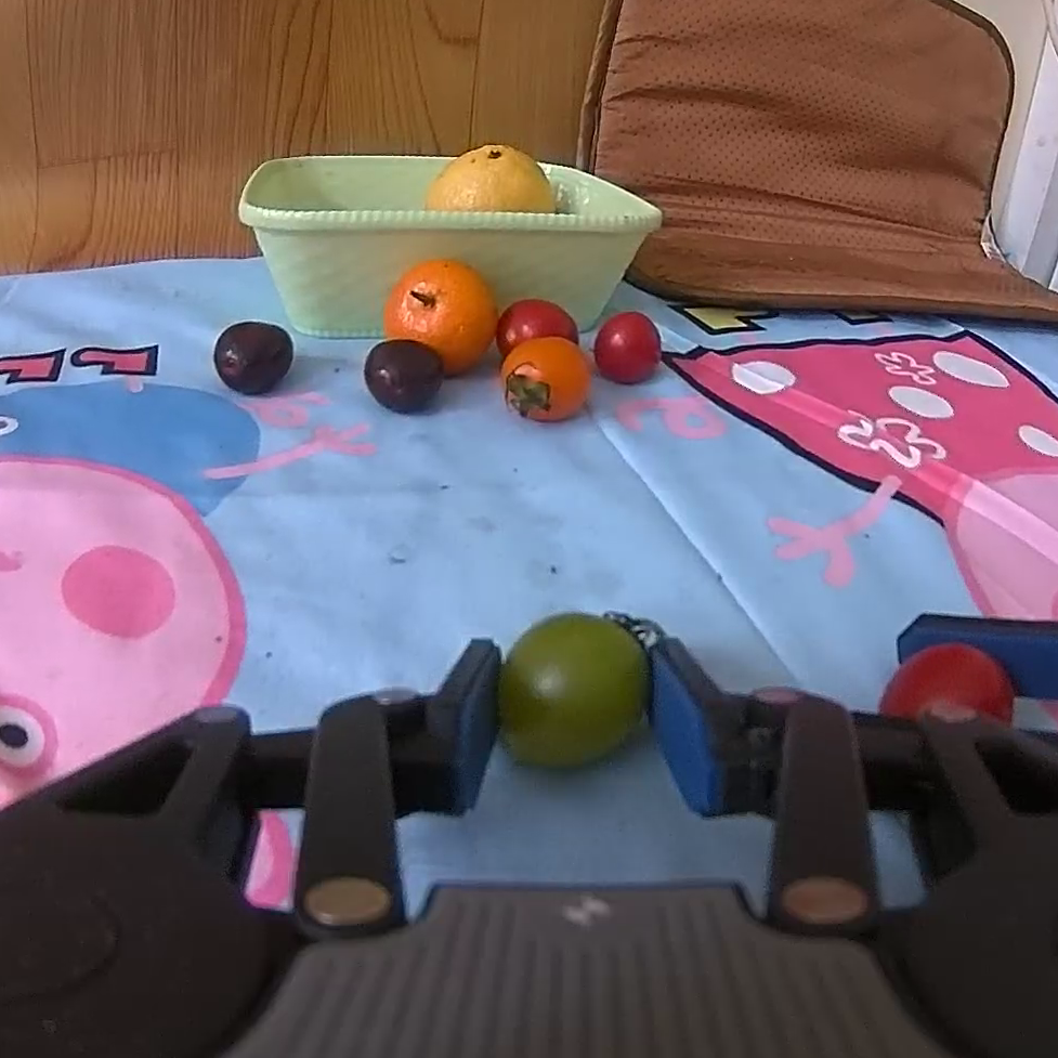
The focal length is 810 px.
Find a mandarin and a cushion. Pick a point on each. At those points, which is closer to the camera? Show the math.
Mandarin: at (442, 314), depth ≈ 26.8 cm
Cushion: at (794, 130), depth ≈ 50.6 cm
Comparison: 26.8 < 50.6
Answer: mandarin
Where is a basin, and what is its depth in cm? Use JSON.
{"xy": [350, 260], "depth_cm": 27.8}
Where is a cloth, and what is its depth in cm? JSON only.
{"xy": [458, 509], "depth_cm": 21.8}
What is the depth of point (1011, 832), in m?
0.063
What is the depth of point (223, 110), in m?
0.391
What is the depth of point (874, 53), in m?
0.488
